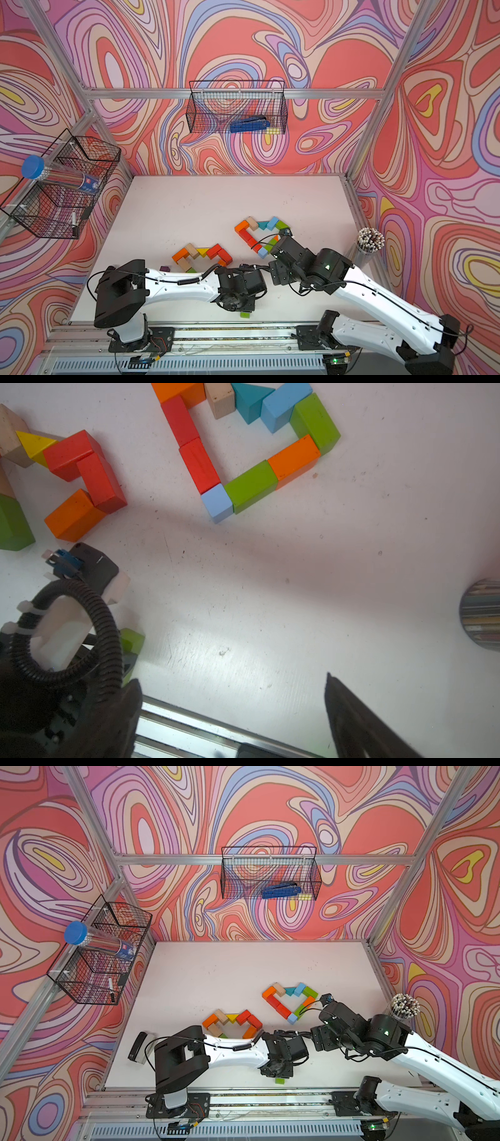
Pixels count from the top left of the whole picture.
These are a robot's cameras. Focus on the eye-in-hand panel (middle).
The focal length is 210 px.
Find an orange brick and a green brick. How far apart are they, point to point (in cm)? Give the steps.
Orange brick: at (74, 514), depth ~ 26.1 cm
Green brick: at (3, 522), depth ~ 26.3 cm
Gap across the image ~ 9.0 cm
Depth gap = 26.3 - 26.1 = 0.2 cm
Distance = sqrt(gap across the image**2 + depth gap**2) = sqrt(9.0**2 + 0.2**2) = 9.0 cm
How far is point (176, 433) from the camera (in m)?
0.261
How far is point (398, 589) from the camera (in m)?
0.276
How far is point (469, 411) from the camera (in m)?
0.290
